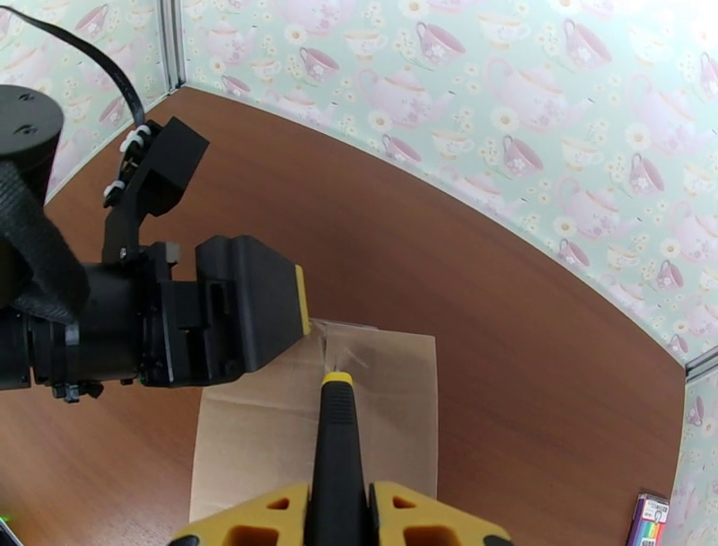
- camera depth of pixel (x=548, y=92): 0.356 metres.
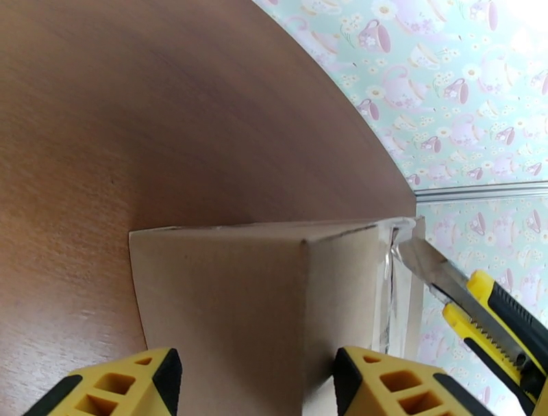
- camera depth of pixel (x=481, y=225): 0.628 metres.
